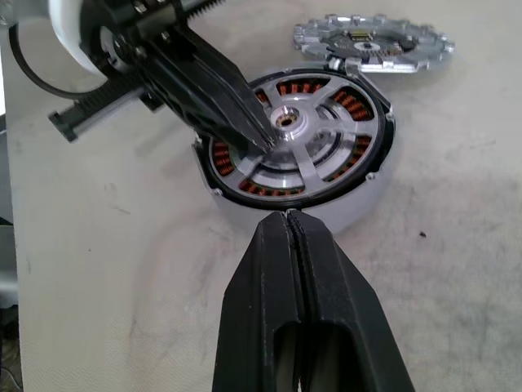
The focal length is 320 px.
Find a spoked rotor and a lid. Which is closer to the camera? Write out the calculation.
Spoked rotor: at (315, 140), depth ≈ 15.3 cm
Lid: at (375, 42), depth ≈ 21.0 cm
Depths: 15.3 < 21.0
Closer: spoked rotor
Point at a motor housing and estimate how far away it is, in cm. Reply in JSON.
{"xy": [363, 203], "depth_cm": 14.7}
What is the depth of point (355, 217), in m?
0.150
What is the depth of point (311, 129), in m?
0.155
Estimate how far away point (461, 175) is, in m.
0.155
